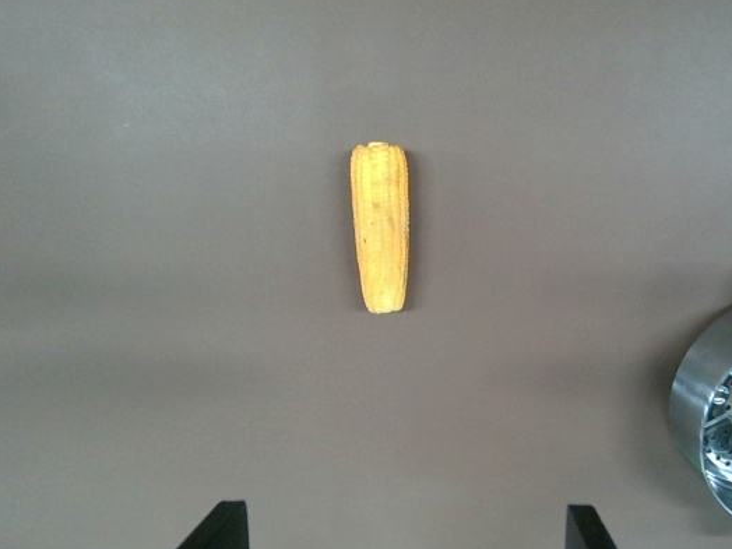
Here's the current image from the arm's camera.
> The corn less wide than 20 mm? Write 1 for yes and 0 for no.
0
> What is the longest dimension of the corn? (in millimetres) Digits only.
154
